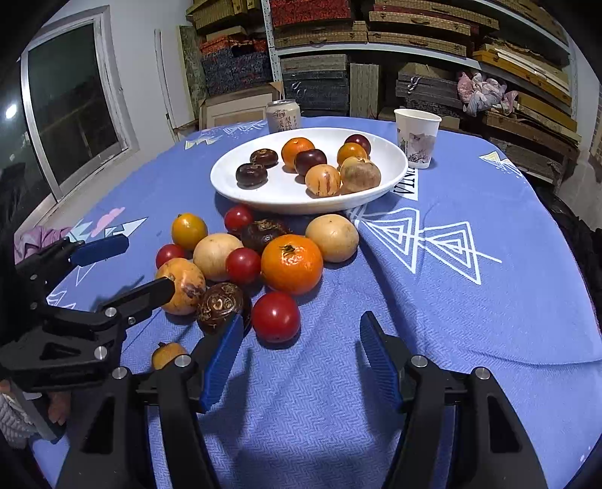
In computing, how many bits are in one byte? Eight bits
From where the camera is, is the red tomato at pixel (275, 316) the more distant one compared to point (365, 117)? no
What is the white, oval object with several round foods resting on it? It is a plate or serving platter.
From the camera's point of view, is point (117, 285) or point (343, 330) farther away? point (117, 285)
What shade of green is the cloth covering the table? It isn't green; the cloth is blue.
Along the viewing direction, how far away is point (184, 80)? approximately 109.9 cm
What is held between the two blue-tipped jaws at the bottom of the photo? Nothing is held between them; the jaws are open.
How far into the scene is point (291, 361), counting from the camera? approximately 13.4 cm
